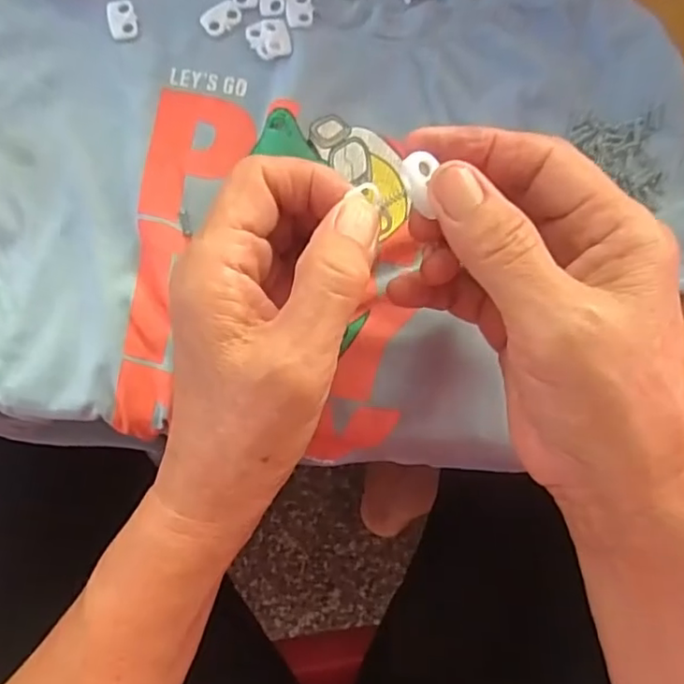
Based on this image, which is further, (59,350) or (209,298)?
(59,350)

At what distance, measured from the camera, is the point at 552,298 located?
18.1 cm

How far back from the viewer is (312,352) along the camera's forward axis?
0.18 m

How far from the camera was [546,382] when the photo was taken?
18.6cm

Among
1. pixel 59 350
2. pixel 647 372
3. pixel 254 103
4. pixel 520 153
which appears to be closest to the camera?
pixel 647 372

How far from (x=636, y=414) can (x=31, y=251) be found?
0.24 metres

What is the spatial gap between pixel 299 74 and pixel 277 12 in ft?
0.10

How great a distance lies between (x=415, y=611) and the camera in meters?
0.42

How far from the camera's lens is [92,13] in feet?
0.92

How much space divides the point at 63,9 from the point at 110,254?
0.392 ft

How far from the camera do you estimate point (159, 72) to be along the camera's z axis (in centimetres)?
27.9

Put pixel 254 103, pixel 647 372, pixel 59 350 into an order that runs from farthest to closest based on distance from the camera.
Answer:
pixel 254 103
pixel 59 350
pixel 647 372

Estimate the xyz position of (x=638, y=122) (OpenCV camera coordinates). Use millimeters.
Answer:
(138, -102, 295)

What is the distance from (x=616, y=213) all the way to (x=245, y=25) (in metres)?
0.19

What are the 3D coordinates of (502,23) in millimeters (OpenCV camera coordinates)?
(75, -151, 299)

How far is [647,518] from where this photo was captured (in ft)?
0.62

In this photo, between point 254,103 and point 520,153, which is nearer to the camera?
point 520,153

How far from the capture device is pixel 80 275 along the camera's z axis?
10.17 inches

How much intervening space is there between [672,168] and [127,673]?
1.042ft

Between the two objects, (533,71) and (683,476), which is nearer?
(683,476)

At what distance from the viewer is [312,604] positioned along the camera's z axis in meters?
0.75

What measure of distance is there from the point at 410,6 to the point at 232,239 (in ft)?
0.57

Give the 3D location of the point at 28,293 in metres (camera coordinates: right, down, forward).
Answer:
(-0.136, -0.021, 0.256)
